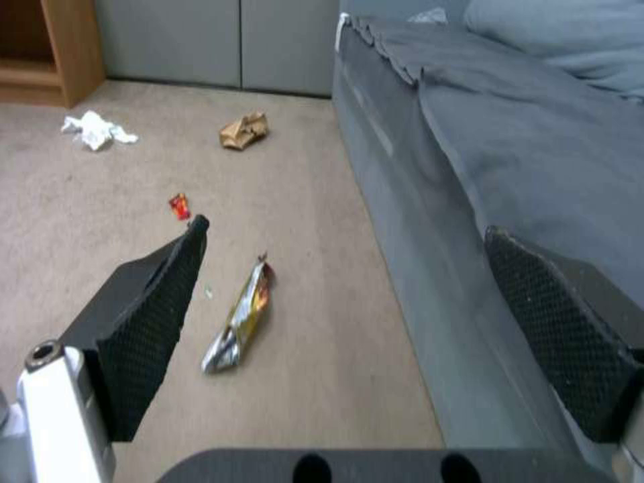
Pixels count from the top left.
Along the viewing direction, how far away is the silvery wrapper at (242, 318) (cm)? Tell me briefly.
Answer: Close to 51.8 cm.
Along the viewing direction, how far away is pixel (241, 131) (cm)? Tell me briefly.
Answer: Close to 102.1 cm.
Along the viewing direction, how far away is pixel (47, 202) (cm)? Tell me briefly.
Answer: Close to 72.4 cm.
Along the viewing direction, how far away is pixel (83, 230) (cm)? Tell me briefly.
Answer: Close to 67.1 cm.
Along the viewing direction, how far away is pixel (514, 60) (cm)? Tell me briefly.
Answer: Close to 70.8 cm.
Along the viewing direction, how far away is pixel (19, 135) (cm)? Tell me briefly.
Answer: Close to 92.8 cm.
